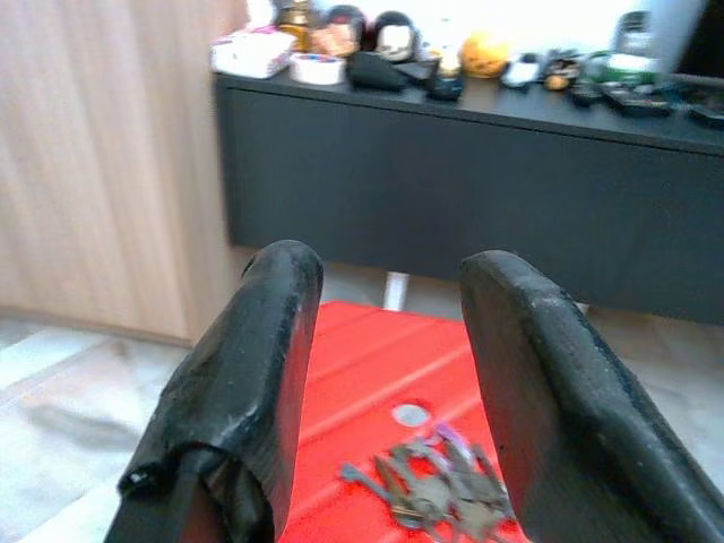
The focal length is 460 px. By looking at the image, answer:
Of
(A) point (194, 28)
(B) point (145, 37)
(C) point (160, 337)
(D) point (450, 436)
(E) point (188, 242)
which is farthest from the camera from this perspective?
(C) point (160, 337)

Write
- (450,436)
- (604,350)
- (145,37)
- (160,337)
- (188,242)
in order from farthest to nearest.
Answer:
1. (160,337)
2. (188,242)
3. (145,37)
4. (450,436)
5. (604,350)

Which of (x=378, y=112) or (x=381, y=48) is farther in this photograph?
(x=381, y=48)

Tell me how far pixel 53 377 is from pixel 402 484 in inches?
33.87

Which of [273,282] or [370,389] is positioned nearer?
[273,282]

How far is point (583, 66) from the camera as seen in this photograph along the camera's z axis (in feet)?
3.13

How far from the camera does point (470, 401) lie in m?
0.38

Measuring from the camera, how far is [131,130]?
658mm

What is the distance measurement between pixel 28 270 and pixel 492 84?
3.145ft

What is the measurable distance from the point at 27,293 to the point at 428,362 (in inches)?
33.45

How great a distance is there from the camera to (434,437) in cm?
34.7

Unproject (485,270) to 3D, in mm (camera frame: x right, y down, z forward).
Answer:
(24, 1, 87)

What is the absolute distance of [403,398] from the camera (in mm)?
378

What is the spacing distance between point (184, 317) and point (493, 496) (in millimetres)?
690

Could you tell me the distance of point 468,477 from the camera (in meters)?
0.32

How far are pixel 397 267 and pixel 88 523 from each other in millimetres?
659

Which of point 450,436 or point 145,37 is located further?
point 145,37

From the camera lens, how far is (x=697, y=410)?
3.151 ft

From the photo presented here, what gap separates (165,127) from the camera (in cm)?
66.2

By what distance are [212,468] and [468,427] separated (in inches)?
13.20

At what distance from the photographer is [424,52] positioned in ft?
3.13

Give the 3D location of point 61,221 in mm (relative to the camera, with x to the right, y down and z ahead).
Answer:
(-507, -80, 774)

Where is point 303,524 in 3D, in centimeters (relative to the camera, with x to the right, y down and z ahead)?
(-3.5, 16.1, 28.6)
